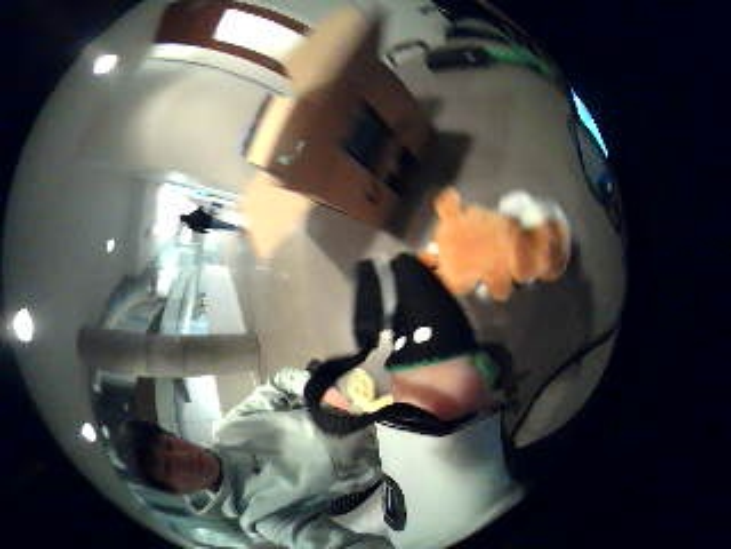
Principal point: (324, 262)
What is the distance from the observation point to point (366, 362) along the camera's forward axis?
0.967 ft

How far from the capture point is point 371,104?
163 mm

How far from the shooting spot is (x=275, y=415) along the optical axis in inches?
16.60

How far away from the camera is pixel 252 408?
0.451 m

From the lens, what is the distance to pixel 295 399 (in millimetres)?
508
